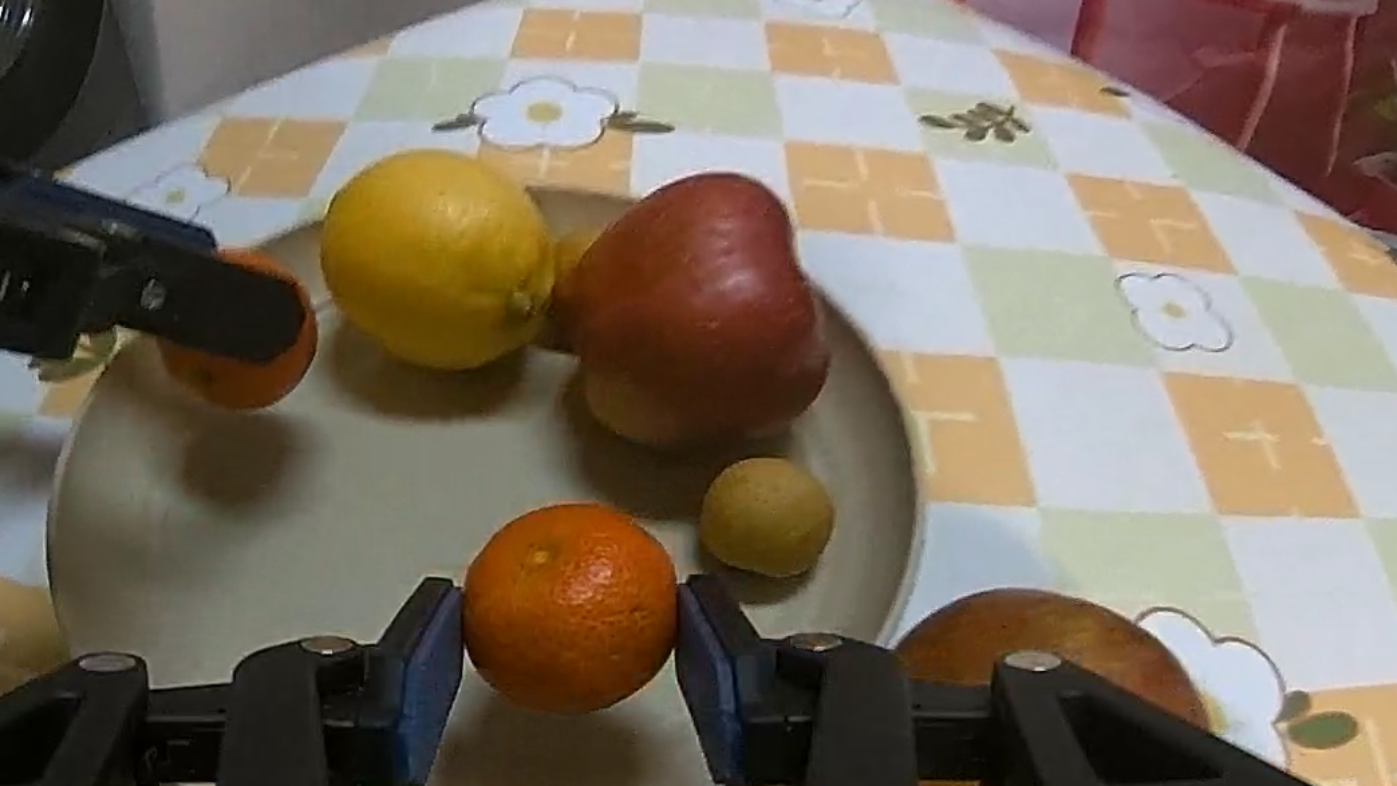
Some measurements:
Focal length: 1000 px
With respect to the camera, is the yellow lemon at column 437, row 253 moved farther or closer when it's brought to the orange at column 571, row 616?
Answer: Closer
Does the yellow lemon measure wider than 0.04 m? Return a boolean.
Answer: True
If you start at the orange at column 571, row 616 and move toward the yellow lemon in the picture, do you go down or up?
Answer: Up
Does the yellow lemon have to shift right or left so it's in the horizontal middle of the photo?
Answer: Right
